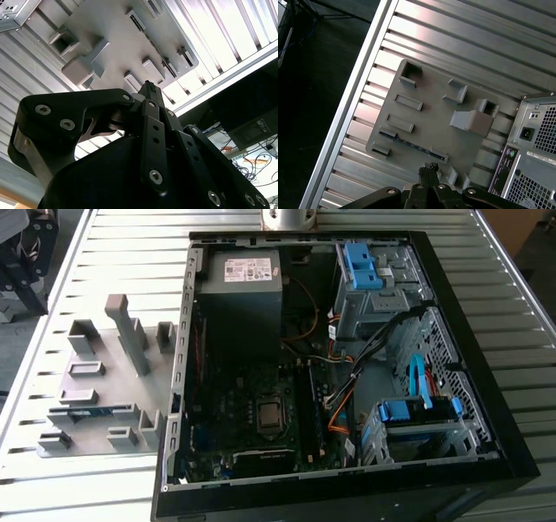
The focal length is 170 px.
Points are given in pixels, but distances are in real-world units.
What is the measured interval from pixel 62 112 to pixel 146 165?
0.151ft

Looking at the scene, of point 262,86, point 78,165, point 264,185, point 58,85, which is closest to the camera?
point 78,165

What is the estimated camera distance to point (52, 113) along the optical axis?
0.08 m

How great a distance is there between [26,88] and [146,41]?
0.939 ft

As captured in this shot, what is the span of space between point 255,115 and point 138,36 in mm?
977

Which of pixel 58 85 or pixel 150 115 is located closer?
pixel 150 115

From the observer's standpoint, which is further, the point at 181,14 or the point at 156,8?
the point at 181,14

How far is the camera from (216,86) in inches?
14.81

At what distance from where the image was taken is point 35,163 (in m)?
0.07

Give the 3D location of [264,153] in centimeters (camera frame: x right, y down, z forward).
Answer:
(106.1, 42.2, 143.9)

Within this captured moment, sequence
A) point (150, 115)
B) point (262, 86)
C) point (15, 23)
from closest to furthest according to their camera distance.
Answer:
point (150, 115)
point (15, 23)
point (262, 86)

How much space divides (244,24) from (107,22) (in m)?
0.25

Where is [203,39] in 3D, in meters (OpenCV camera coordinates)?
(0.123, -0.120, 0.321)

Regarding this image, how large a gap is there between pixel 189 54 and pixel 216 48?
0.07 meters

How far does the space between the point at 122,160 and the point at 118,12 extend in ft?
0.94

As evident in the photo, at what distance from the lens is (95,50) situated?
256 mm

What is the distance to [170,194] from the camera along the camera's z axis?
6.8 cm

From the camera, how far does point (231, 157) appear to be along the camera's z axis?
147.8 centimetres

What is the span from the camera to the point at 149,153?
0.07m

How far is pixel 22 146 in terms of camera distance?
0.263ft

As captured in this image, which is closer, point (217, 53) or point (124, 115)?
point (124, 115)

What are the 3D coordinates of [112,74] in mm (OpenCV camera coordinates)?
(-54, -59, 356)

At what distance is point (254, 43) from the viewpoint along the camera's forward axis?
32.4 cm
